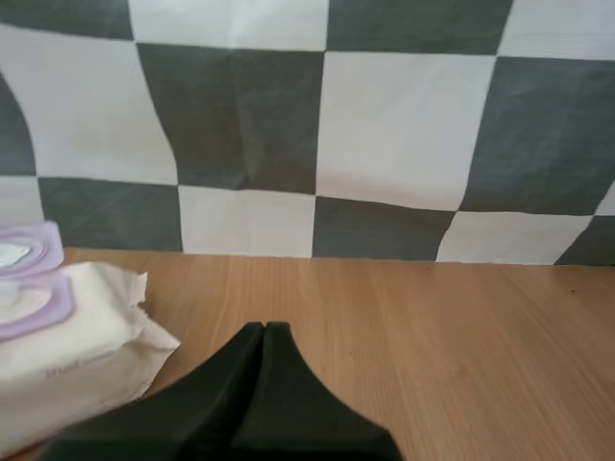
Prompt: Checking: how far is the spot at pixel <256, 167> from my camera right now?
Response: About 0.391 metres

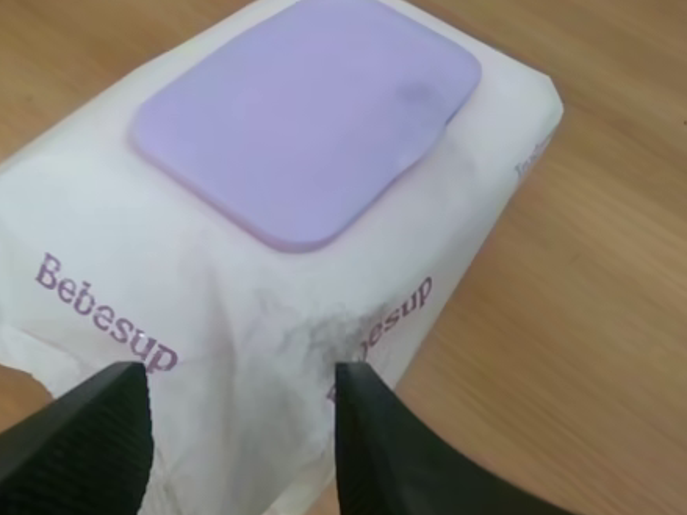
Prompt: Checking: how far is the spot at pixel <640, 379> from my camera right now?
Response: About 0.250 metres

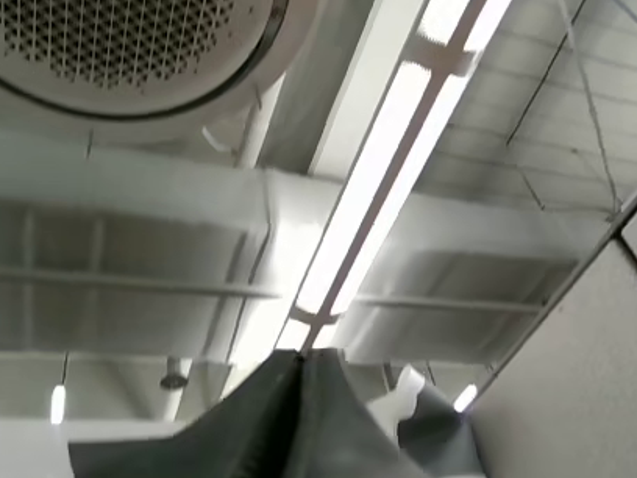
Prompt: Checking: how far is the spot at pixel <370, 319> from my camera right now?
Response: About 2.802 metres

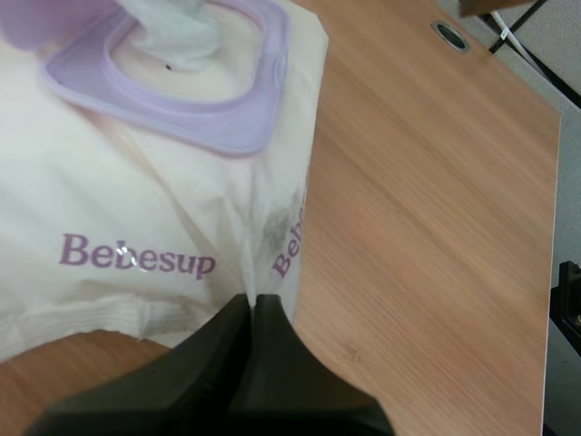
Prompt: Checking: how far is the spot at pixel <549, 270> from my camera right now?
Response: About 0.310 metres

